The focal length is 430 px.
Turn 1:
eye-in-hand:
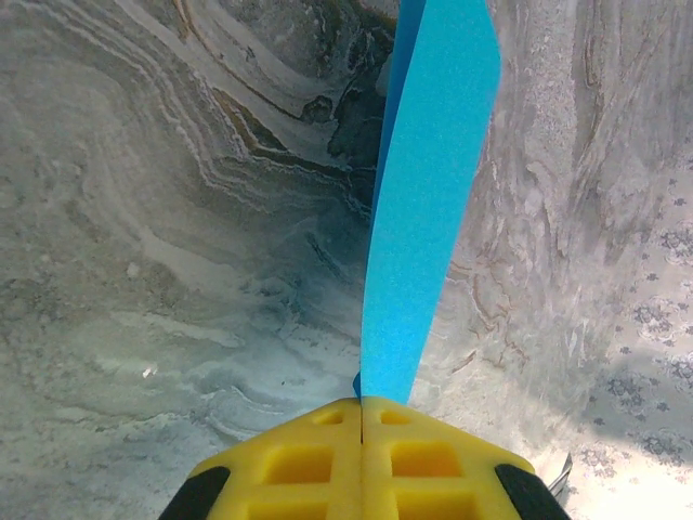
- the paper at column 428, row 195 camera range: 13.6 cm
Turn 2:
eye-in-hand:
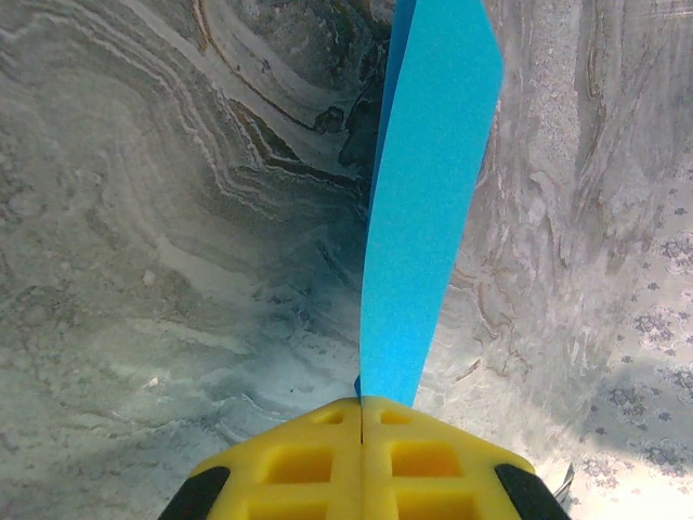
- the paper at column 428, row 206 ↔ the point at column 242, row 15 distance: 8.0 cm
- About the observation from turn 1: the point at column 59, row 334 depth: 7.7 cm
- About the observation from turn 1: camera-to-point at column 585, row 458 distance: 63.8 cm
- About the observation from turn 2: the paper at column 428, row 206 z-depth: 14.0 cm
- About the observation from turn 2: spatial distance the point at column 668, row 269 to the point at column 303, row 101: 69.2 cm
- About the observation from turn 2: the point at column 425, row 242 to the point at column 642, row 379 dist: 63.5 cm
